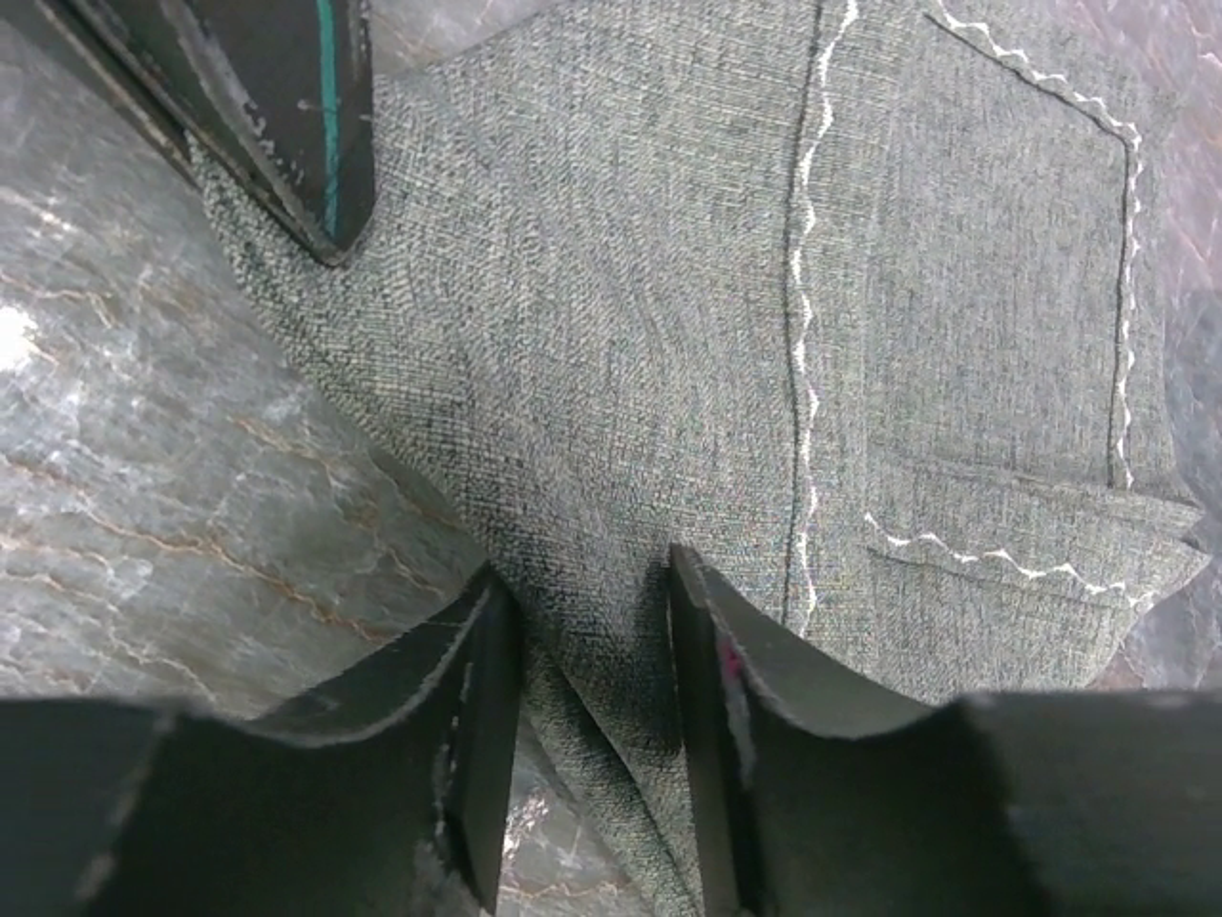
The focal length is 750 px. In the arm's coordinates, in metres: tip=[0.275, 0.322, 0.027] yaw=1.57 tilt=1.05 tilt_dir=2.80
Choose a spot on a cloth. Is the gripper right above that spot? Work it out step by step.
Cloth: pixel (770, 285)
Going straight down, the gripper lands at: (597, 564)
Offset right in the image: about 0.048 m
Offset up in the image: about 0.065 m
Image right, in the arm's axes = (cos(yaw), sin(yaw)) = (cos(1.57), sin(1.57)) = (0.001, 1.000)
Image up, in the arm's axes = (-sin(yaw), cos(yaw)) = (-1.000, 0.001)
Move = offset right * image right + offset up * image up = 0.048 * (0.001, 1.000) + 0.065 * (-1.000, 0.001) = (-0.065, 0.048) m
Target = tip + move = (0.275, 0.322) + (-0.065, 0.048) = (0.210, 0.370) m
Distance to move = sqrt((-0.065)^2 + 0.048^2) = 0.081 m
Lined up (within 0.02 m)? 0.081 >= 0.02, so no
